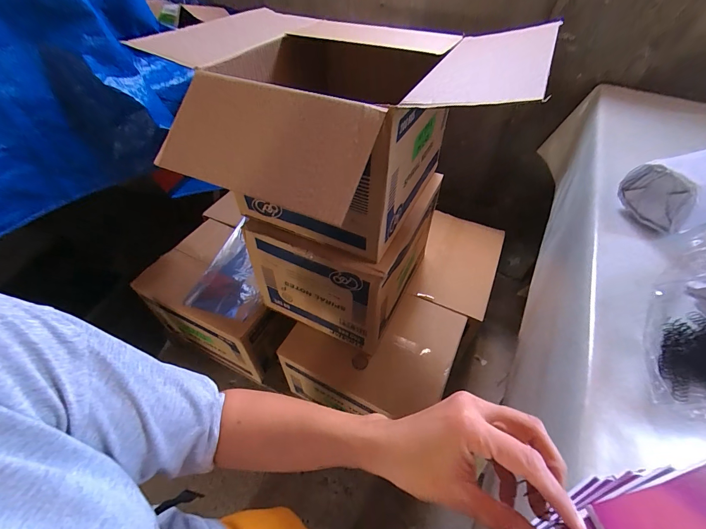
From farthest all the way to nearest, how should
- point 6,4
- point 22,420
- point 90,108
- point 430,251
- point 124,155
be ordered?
point 430,251 > point 124,155 > point 90,108 > point 6,4 > point 22,420

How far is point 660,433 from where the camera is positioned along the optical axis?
0.326m

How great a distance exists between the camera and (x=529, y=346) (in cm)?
55.3

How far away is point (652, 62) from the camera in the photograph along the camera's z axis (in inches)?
35.34

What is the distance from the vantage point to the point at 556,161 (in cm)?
105.3

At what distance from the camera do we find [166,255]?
992mm

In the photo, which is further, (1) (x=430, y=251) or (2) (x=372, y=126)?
(1) (x=430, y=251)

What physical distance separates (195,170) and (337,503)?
99.5cm

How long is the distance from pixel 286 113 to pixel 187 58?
21.1cm

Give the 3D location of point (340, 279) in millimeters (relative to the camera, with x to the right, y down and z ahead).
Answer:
(-25, 30, 665)

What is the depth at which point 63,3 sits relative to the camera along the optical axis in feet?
2.041

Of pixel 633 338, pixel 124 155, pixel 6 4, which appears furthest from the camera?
pixel 124 155

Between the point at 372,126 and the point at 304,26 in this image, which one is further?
the point at 304,26

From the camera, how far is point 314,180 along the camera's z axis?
437 mm

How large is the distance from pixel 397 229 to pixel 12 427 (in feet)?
1.999

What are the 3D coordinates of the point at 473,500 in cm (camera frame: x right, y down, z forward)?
(7.5, 14.7, 20.1)

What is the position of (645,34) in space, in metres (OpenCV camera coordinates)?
(0.780, -0.614, 0.864)

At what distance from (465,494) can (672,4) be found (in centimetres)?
123.5

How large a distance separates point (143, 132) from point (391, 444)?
910mm

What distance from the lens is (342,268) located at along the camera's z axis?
2.104ft

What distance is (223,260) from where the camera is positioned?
1.046 metres

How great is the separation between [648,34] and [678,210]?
72.3 centimetres

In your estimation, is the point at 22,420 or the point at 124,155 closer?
the point at 22,420
